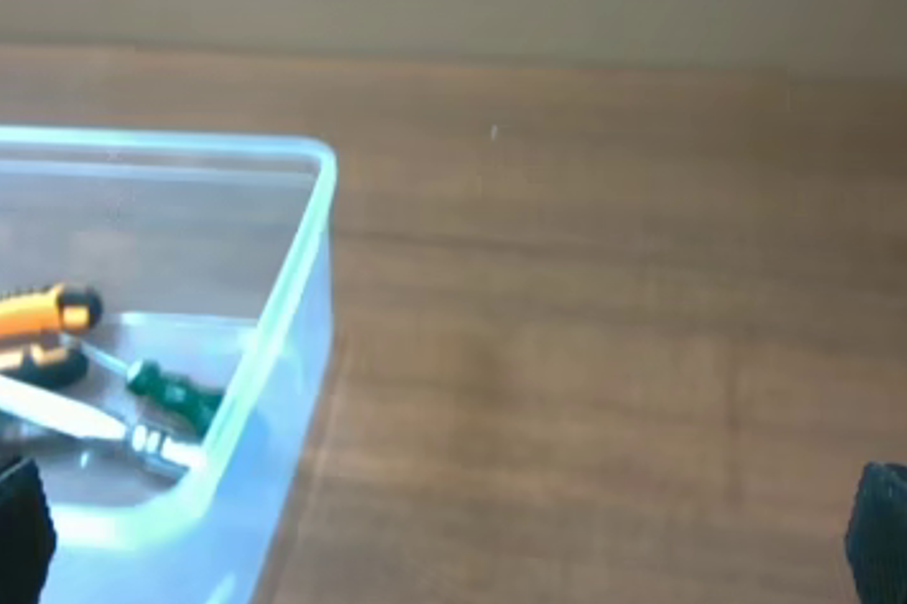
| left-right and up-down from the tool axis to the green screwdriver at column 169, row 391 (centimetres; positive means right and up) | -11.8, -14.1 |
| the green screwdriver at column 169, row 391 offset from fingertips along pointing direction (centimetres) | 20.2 |
